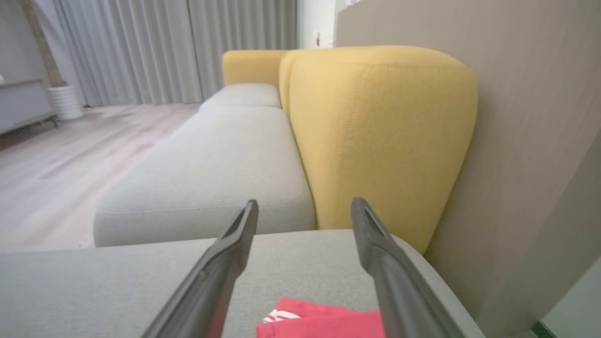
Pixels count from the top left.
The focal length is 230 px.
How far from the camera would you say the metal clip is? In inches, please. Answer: no metal clip visible
how far is it the garment at <319, 321> to the surface at <292, 14>
In inches, please. Answer: 148.9
I want to know how far the surface at <164, 194> is from the camera. In inches, please. Answer: 23.1
Give a pixel on a wall, and its distance along the optical axis in inches. Answer: <516, 118>, 16.1 in
Say the depth of the surface at <278, 26>. In inches, please. Answer: 123.1
